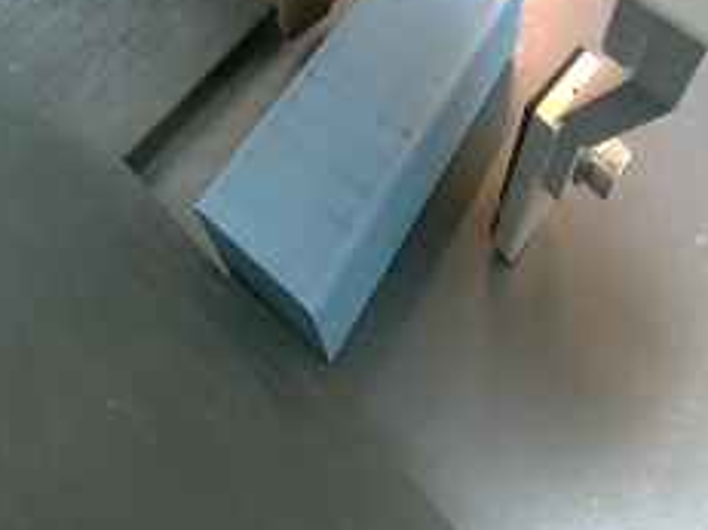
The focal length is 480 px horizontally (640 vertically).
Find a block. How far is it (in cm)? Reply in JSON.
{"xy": [317, 206], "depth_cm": 11.3}
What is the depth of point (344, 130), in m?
0.122
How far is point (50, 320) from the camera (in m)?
0.086
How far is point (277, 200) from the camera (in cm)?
11.5
